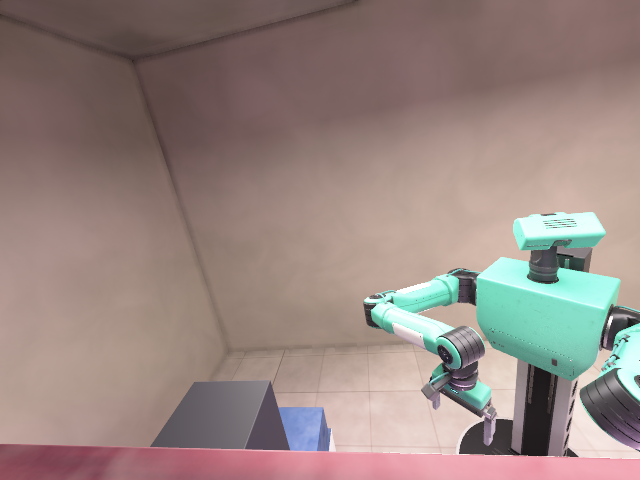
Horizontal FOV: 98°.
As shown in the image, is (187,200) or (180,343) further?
(187,200)

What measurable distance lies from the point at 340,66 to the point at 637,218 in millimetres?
2285

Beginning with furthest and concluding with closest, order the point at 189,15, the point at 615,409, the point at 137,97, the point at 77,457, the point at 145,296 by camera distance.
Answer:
the point at 137,97, the point at 145,296, the point at 189,15, the point at 615,409, the point at 77,457

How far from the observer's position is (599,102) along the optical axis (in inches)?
67.90

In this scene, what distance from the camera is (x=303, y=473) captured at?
5.35 inches

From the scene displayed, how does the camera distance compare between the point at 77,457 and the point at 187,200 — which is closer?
the point at 77,457

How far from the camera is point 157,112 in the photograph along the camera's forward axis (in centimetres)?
210.4

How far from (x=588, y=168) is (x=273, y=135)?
2163 millimetres

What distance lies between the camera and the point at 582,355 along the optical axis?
78.7cm

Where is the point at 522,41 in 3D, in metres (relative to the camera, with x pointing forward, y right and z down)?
(1.675, 1.221, -1.197)

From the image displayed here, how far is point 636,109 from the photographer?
1.712 meters

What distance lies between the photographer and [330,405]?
2.042 metres

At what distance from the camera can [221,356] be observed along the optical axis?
268.6 centimetres

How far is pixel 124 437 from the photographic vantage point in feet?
5.329

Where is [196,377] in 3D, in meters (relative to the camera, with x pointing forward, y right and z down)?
(2.298, -1.022, 1.138)

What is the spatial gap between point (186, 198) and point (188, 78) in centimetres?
88.9

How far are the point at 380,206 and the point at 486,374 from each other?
1481 mm

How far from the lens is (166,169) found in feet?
7.309

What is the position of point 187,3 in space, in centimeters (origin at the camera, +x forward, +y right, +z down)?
(143.9, -68.7, -122.6)

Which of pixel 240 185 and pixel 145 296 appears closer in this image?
pixel 145 296

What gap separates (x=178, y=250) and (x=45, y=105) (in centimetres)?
117.0

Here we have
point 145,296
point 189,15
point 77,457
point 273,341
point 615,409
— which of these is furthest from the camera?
point 273,341

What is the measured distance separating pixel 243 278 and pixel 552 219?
2.216 meters
